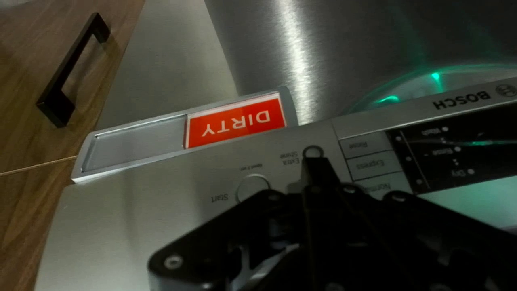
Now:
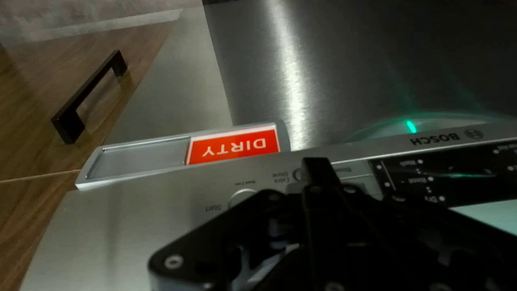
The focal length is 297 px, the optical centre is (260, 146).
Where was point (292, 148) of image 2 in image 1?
[299, 120]
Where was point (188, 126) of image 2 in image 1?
[185, 98]
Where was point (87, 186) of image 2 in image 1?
[84, 180]
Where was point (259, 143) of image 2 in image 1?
[262, 116]
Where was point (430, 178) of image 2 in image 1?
[457, 148]
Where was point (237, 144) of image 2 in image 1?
[239, 120]
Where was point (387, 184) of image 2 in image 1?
[408, 158]
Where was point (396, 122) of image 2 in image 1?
[412, 79]
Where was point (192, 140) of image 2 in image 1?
[189, 117]
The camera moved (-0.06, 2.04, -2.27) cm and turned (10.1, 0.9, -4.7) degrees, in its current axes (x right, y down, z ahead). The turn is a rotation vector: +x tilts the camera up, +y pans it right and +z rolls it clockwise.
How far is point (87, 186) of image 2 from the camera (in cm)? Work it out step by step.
Match in image 1: (84, 180)
Lens distortion: small
Corrected for the turn = (84, 180) rotated by (-10.1, -0.9, 4.7) degrees = (67, 220)
Shift in y = 220 - 186 = 34 px
Pixels from centre = 220 - 146 = 74 px
Depth = (focal length × move down - pixels from centre × move ahead) / shift = (297 × 2.04 - 74 × (-2.27)) / 34 = (605.88 - (-167.98)) / 34 = 773.86 / 34 = 22.8 cm
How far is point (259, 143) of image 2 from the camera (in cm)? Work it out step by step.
Match in image 1: (262, 116)
Lens distortion: small
Corrected for the turn = (262, 116) rotated by (-10.1, -0.9, 4.7) degrees = (258, 169)
Shift in y = 169 - 143 = 26 px
Pixels from centre = 169 - 146 = 23 px
Depth = (focal length × move down - pixels from centre × move ahead) / shift = (297 × 2.04 - 23 × (-2.27)) / 26 = (605.88 - (-52.21)) / 26 = 658.09 / 26 = 25.3 cm
